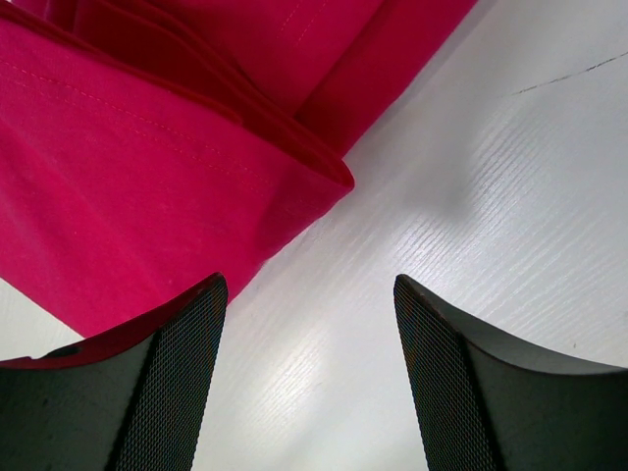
Does the TCP fall short of the red cloth @ (x=178, y=132) after 6 centimetres along its heading?
Answer:
no
Relative to the gripper, how far over to the left or right is the red cloth @ (x=178, y=132)? Round it. Don't use digits.
Answer:
five centimetres left
